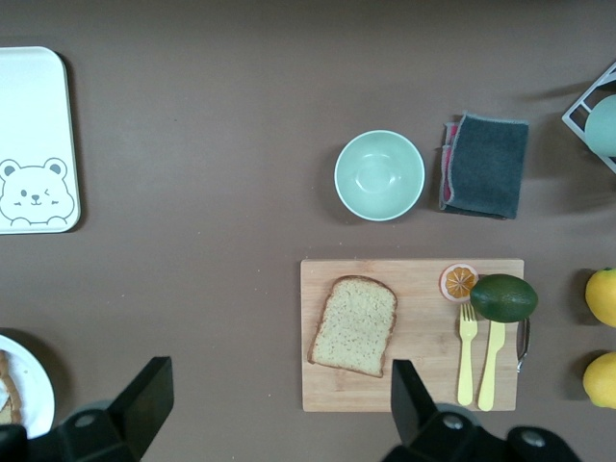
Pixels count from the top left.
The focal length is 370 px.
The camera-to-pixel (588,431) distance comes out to 58.2 centimeters.
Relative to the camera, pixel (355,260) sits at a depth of 55.7 centimeters.
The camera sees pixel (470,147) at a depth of 52.4 centimeters.
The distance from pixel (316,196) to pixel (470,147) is 23.0 centimeters.
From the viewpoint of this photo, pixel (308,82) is 53.9 centimeters away.
